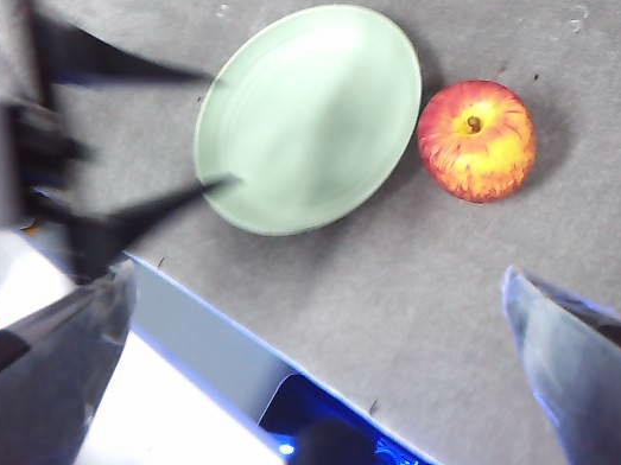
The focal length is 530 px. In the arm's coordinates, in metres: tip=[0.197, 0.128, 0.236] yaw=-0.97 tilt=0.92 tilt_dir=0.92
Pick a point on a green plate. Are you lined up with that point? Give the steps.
Green plate: at (308, 115)
Going straight down, the gripper lands at: (464, 388)
Offset right in the image ≈ -0.103 m
Offset up in the image ≈ 0.217 m
Image right, in the arm's axes = (cos(yaw), sin(yaw)) = (cos(-0.97), sin(-0.97)) = (0.565, -0.825)
Image up, in the arm's axes = (-sin(yaw), cos(yaw)) = (0.825, 0.565)
Move = offset right · image right + offset up · image up = -0.103 · (0.565, -0.825) + 0.217 · (0.825, 0.565) = (0.121, 0.208) m
Target = tip + move = (0.197, 0.128) + (0.121, 0.208) = (0.318, 0.336) m
Distance to move = √(0.121² + 0.208²) = 0.241 m
Lined up (within 0.02 m)? 0.241 ≥ 0.02, so no
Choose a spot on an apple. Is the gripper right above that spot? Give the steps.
Apple: at (476, 135)
Going straight down, the gripper lands at: (464, 388)
Offset right in the image ≈ 0.032 m
Offset up in the image ≈ 0.130 m
Image right, in the arm's axes = (cos(yaw), sin(yaw)) = (cos(-0.97), sin(-0.97)) = (0.565, -0.825)
Image up, in the arm's axes = (-sin(yaw), cos(yaw)) = (0.825, 0.565)
Move = offset right · image right + offset up · image up = 0.032 · (0.565, -0.825) + 0.130 · (0.825, 0.565) = (0.125, 0.047) m
Target = tip + move = (0.197, 0.128) + (0.125, 0.047) = (0.322, 0.175) m
Distance to move = √(0.125² + 0.047²) = 0.134 m
Lined up (within 0.02 m)? 0.134 ≥ 0.02, so no
